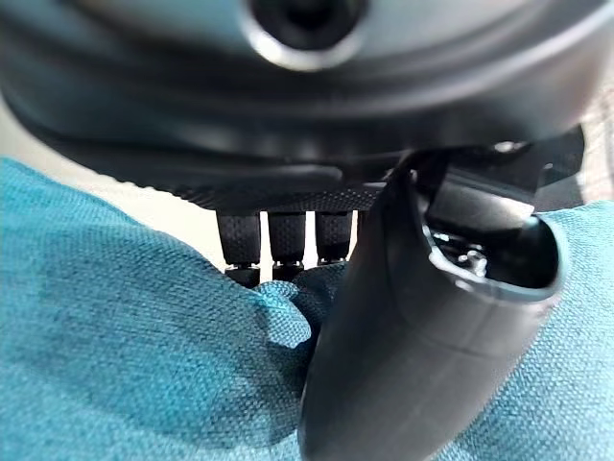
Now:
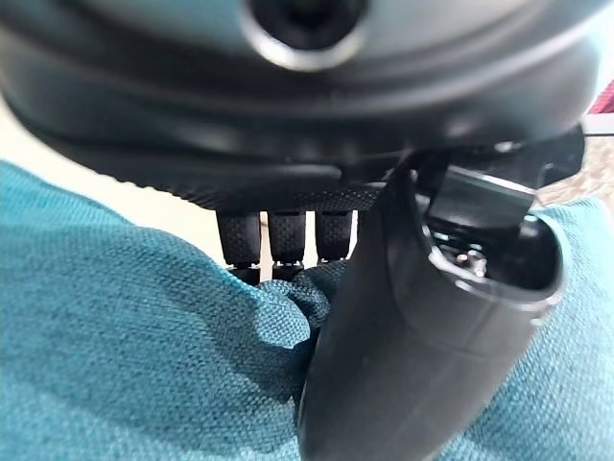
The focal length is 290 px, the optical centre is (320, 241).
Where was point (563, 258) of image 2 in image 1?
on the gripper
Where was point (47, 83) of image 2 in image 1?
on the gripper
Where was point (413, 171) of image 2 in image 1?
on the gripper
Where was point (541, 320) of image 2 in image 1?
on the gripper
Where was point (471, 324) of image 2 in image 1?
on the gripper
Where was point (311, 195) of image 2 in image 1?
on the gripper
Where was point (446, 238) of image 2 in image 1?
moved
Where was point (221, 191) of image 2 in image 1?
on the gripper
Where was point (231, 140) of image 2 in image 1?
on the gripper
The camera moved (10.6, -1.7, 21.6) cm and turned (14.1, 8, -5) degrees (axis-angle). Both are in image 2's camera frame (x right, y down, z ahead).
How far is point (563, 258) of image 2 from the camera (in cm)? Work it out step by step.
In image 1: it moves with the camera, so can't triangulate
Estimated depth ≈ 7.1 cm
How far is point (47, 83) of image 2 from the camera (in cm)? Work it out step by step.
In image 1: it moves with the camera, so can't triangulate
Estimated depth ≈ 5.6 cm
